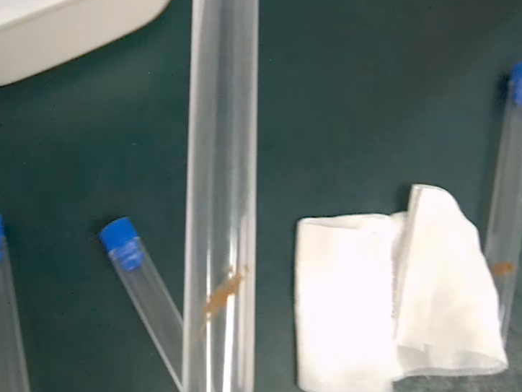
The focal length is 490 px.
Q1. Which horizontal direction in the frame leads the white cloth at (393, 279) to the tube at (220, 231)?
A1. left

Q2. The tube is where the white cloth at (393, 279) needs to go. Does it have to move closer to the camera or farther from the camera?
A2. closer

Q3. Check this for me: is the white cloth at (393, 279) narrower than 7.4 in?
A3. yes

